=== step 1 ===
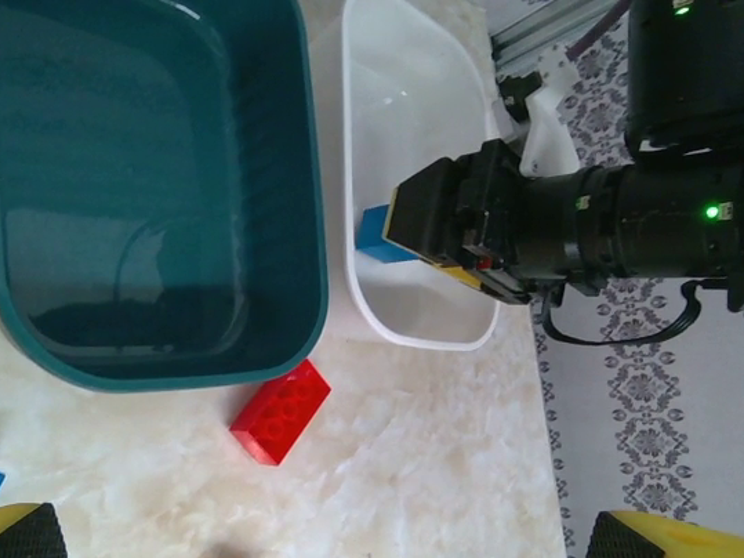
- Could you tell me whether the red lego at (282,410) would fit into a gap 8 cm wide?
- Yep.
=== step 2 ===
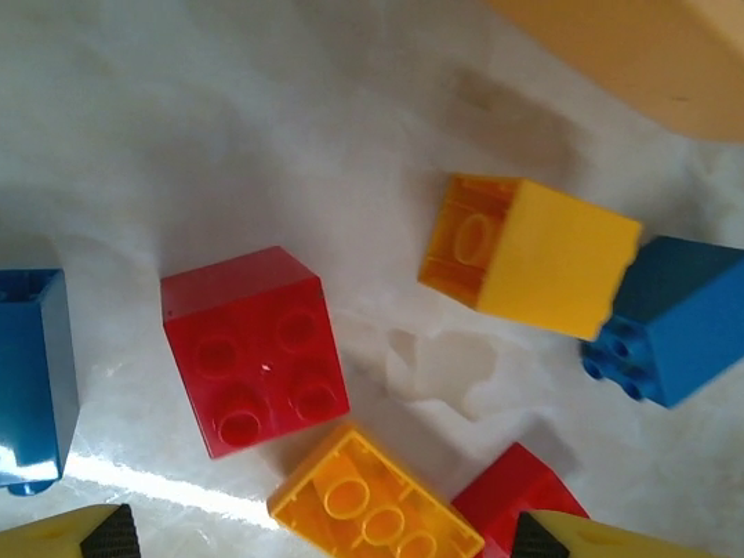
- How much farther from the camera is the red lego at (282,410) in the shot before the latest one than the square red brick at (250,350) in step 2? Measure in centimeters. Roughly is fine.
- 22 cm.
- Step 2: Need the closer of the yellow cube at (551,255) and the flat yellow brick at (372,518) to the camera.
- The yellow cube.
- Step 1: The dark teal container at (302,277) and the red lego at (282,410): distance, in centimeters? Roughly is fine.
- 8 cm.
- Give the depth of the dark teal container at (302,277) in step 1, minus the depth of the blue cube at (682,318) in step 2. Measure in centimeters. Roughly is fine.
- 16 cm.
